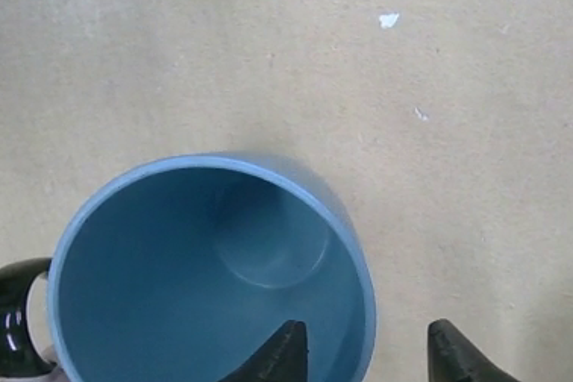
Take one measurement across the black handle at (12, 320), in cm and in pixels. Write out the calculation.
True size ~ 3.4 cm
Opposite edges: (11, 263), (14, 376)
Size in the image = sqrt((14 - 11)**2 + (376 - 263)**2) = 113 px
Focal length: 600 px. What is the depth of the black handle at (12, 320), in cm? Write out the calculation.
Depth = focal length * true size / size in the image = 600 * 3.4 / 113 = 18.1 cm
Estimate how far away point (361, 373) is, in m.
0.146
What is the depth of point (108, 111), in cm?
22.9
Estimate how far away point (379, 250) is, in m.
0.246
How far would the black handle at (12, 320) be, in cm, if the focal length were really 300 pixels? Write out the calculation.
Depth = focal length * true size / size in the image = 300 * 3.4 / 113 = 9.0 cm
